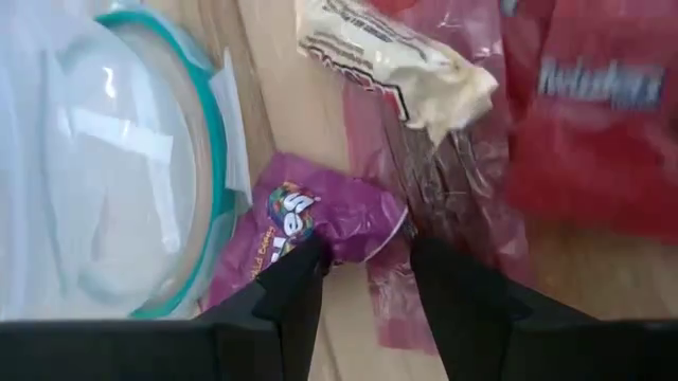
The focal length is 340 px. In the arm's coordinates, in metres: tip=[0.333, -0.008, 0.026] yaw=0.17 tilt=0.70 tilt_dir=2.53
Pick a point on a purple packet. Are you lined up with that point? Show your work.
Purple packet: pixel (319, 218)
Where the gripper would land if lowered straight down: (385, 250)
Error right in the picture ≈ -0.021 m
Error up in the picture ≈ 0.011 m
Picture right, in the arm's axes = (cos(yaw), sin(yaw)) = (cos(0.17), sin(0.17)) = (0.986, 0.169)
Picture up, in the arm's axes = (-sin(yaw), cos(yaw)) = (-0.169, 0.986)
Move = error right × picture right + error up × picture up = -0.021 × (0.986, 0.169) + 0.011 × (-0.169, 0.986) = (-0.023, 0.007) m
New position = tip + move = (0.333, -0.008) + (-0.023, 0.007) = (0.310, -0.001) m
Distance to move = √((-0.023)² + 0.007²) = 0.024 m
Lined up (within 0.02 m)? 0.024 ≥ 0.02, so no
